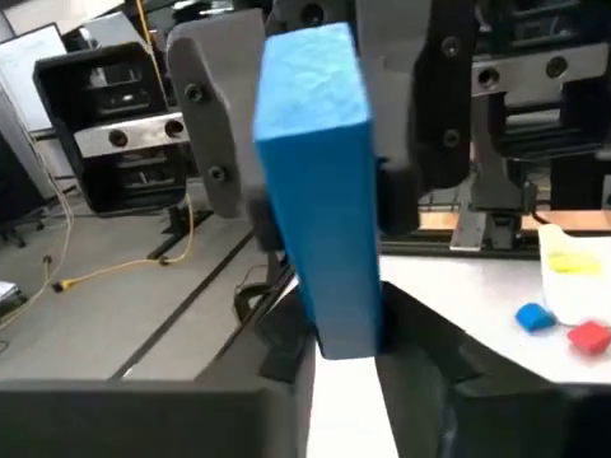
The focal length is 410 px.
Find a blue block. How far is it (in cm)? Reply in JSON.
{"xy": [313, 113], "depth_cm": 5.0}
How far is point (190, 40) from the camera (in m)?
0.107
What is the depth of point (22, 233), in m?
4.883
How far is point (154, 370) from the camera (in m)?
2.068
